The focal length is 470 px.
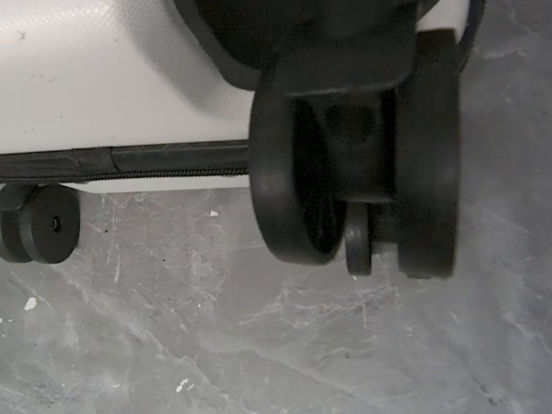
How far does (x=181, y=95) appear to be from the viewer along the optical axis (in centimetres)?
15.0

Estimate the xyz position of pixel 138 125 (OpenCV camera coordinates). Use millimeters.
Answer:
(-52, -29, 169)

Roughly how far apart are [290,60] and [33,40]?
0.076m

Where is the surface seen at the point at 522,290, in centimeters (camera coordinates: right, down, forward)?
(12.5, 4.1, 28.8)

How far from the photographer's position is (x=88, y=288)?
0.349 meters

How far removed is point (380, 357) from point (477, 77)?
164 millimetres

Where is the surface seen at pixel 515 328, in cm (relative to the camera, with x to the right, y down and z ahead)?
(12.1, 6.0, 28.7)

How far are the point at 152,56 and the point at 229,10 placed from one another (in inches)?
1.11

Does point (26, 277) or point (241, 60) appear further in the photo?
point (26, 277)

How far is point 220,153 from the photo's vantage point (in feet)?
0.598

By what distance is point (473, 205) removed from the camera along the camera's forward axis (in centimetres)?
29.8

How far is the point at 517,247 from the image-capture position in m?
0.291

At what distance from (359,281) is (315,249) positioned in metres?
0.190

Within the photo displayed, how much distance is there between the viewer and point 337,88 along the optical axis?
104 mm

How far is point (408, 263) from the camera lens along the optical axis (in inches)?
4.74

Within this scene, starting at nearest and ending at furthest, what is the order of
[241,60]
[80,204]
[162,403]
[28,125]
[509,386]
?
[241,60] → [28,125] → [509,386] → [162,403] → [80,204]

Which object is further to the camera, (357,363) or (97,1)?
(357,363)

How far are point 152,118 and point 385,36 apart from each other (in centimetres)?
8.9

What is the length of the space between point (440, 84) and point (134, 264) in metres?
0.281

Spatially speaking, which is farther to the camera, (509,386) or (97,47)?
(509,386)

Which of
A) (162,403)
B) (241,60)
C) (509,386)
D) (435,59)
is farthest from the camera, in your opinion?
(162,403)

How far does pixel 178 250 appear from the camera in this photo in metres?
0.335

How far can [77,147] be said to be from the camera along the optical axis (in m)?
0.193
